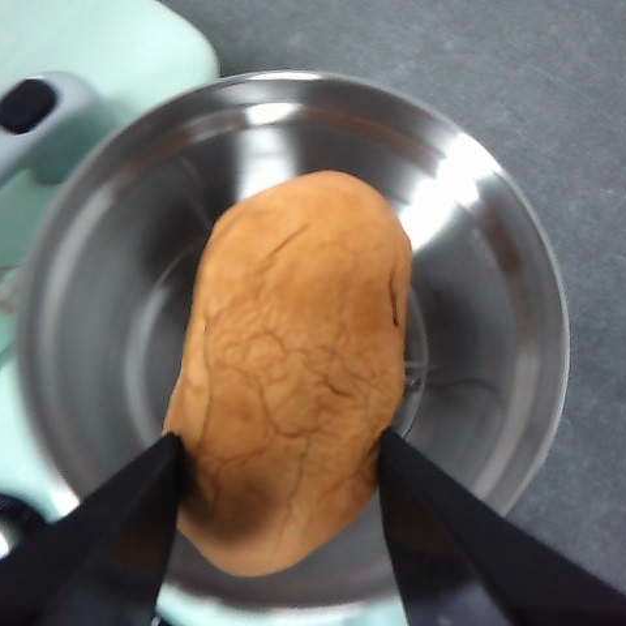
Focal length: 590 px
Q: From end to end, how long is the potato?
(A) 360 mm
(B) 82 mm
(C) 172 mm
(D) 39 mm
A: (B) 82 mm
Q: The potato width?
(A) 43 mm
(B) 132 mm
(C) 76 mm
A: (A) 43 mm
